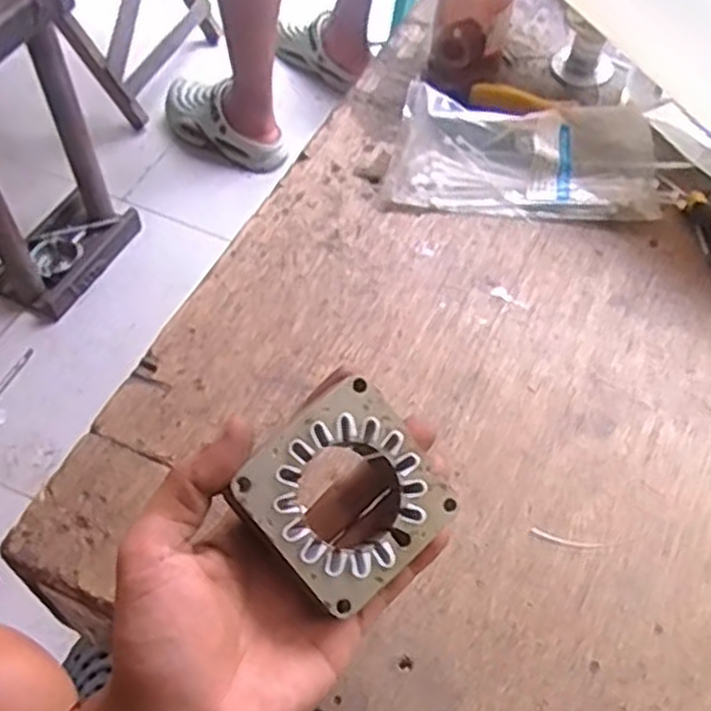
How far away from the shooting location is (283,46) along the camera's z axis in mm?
1838

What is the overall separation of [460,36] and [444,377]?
0.34 metres

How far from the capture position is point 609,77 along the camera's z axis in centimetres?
68.7

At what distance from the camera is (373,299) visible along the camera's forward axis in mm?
534

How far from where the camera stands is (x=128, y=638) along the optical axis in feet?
0.85

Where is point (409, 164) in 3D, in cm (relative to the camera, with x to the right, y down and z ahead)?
(3.9, -12.9, 59.7)

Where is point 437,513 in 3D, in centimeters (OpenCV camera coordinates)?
(3.5, 6.8, 31.9)

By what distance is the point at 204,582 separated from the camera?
27.7cm

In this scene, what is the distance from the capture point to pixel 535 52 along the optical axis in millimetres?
693

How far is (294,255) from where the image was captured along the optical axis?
55.8 centimetres

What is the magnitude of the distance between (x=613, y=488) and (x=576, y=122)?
28.9 cm

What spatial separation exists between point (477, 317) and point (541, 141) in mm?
150

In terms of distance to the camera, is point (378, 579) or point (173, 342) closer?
point (378, 579)

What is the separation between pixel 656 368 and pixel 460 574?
0.645 ft

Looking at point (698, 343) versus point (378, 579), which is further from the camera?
point (698, 343)

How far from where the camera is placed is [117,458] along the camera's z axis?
45.6 cm

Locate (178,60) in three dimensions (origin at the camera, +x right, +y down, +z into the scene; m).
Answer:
(-0.369, -0.587, 1.770)

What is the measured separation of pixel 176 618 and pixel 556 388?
1.000ft

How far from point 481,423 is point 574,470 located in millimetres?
62

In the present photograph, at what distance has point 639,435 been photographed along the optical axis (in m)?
0.47
